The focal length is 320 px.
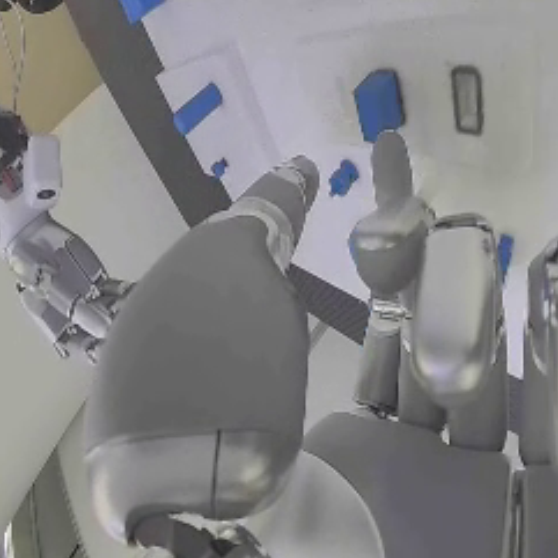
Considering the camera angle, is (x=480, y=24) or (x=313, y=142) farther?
(x=313, y=142)

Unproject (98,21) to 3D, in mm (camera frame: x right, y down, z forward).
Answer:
(-284, -288, 371)

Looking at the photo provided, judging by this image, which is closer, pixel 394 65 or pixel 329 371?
pixel 394 65

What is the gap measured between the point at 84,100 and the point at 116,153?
0.24 meters

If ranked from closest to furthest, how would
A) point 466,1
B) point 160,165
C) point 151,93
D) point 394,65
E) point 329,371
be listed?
point 466,1 → point 394,65 → point 151,93 → point 160,165 → point 329,371

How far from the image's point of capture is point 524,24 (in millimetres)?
66

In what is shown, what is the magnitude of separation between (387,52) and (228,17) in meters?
0.12

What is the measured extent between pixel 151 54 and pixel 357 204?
271 millimetres

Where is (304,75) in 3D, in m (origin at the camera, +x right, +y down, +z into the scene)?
(0.011, -0.089, 0.158)

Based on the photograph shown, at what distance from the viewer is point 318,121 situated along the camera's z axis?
0.17 metres

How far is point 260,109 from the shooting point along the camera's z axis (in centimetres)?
21.2

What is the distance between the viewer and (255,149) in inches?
9.32

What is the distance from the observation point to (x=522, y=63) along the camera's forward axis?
73mm

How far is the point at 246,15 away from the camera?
0.16m

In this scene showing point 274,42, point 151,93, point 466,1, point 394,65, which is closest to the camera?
point 466,1

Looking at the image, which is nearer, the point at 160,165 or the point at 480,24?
the point at 480,24

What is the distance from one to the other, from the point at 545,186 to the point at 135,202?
1.54 m

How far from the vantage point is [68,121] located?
114.1 centimetres

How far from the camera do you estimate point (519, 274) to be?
133 mm

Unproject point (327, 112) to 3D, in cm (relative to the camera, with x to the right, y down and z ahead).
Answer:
(2.5, -7.4, 16.3)

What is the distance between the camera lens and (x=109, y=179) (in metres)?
1.29

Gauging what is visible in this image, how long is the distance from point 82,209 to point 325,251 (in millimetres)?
1329

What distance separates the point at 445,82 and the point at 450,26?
0.02 m
